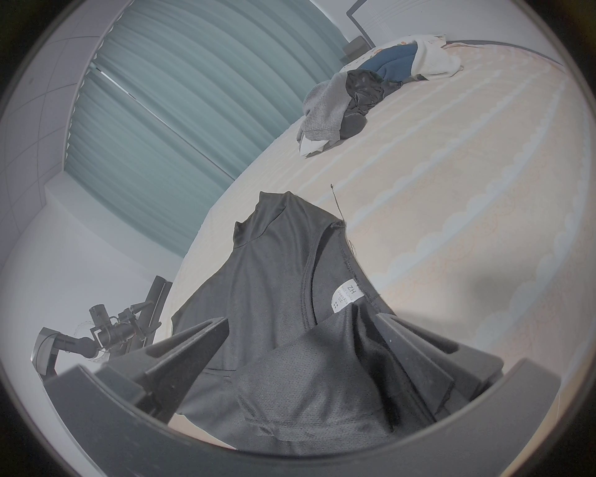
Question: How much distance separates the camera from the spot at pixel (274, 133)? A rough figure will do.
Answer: 1305 mm.

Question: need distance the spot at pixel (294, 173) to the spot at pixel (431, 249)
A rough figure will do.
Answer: 346 mm.

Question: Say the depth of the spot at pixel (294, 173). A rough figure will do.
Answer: 382 mm.

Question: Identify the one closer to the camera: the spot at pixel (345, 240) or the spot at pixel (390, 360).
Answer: The spot at pixel (390, 360).

